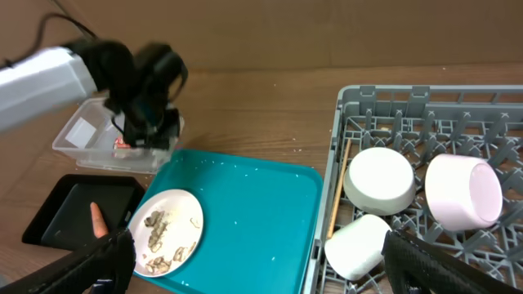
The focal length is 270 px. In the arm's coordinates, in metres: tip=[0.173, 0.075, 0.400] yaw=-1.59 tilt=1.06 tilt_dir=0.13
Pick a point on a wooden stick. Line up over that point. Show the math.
Wooden stick: at (338, 189)
Where the gripper would land: below the picture
Error right in the picture ~ 0.050 m
Error up in the picture ~ 0.183 m
Picture right, in the arm's axes = (cos(yaw), sin(yaw)) = (cos(-1.59), sin(-1.59)) = (-0.019, -1.000)
Picture up, in the arm's axes = (-sin(yaw), cos(yaw)) = (1.000, -0.019)
Move = error right * picture right + error up * picture up = 0.050 * (-0.019, -1.000) + 0.183 * (1.000, -0.019) = (0.182, -0.053) m
Target = tip + move = (0.173, 0.075) + (0.182, -0.053) = (0.355, 0.022) m
Distance to move = sqrt(0.182**2 + (-0.053)**2) = 0.190 m
Lined up already (within 0.02 m)? 0.190 >= 0.02, so no
